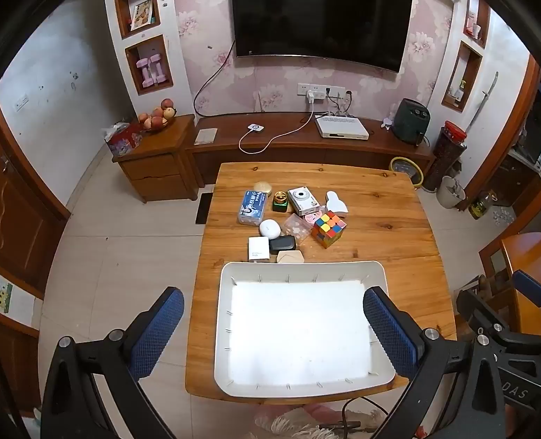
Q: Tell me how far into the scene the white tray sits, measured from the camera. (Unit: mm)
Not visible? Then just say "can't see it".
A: roughly 388 mm
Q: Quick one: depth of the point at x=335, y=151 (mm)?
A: roughly 1226 mm
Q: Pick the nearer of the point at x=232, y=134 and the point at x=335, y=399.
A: the point at x=335, y=399
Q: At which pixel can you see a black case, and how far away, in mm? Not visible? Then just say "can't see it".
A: x=282, y=243, 466 mm
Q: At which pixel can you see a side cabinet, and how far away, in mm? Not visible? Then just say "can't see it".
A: x=156, y=158, 1071 mm
